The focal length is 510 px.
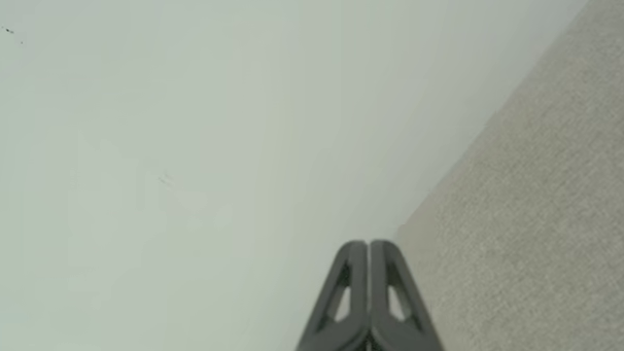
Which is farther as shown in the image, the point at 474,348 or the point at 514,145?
the point at 514,145

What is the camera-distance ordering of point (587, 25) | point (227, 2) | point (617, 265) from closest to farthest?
1. point (617, 265)
2. point (587, 25)
3. point (227, 2)

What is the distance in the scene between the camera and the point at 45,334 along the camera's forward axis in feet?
2.970

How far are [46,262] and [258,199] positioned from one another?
37.6 centimetres

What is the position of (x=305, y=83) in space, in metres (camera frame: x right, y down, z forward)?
(-0.008, -0.111, 0.638)

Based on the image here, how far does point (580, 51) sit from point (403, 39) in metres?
0.286

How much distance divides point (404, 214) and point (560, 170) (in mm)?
420

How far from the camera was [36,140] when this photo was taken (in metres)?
0.727

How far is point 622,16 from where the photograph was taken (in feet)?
1.012

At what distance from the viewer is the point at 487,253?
0.991 ft

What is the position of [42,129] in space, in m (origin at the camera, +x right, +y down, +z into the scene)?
(-0.359, -0.060, 0.718)

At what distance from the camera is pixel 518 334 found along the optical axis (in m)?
0.240

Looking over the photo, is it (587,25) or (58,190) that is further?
(58,190)

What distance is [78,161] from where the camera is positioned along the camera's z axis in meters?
0.733

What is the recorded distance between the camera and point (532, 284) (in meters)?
0.248

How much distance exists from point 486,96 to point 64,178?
1.922ft

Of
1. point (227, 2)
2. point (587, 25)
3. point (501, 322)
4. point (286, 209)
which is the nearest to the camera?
point (501, 322)

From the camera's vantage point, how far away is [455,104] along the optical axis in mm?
620

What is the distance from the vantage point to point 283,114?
660mm

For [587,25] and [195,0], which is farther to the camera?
[195,0]

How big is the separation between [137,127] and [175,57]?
113mm

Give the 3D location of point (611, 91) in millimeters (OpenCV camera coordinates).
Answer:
(169, -48, 276)

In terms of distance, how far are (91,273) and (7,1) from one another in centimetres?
40.2
